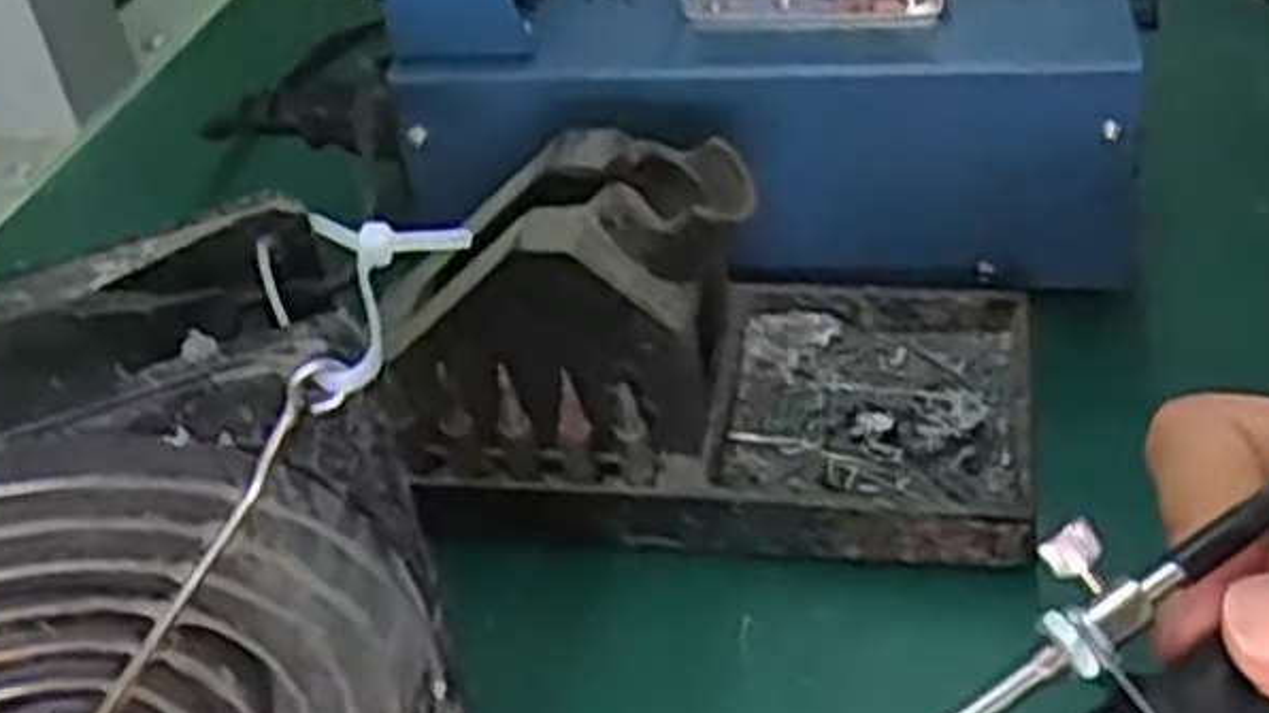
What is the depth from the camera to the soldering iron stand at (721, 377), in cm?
32.7
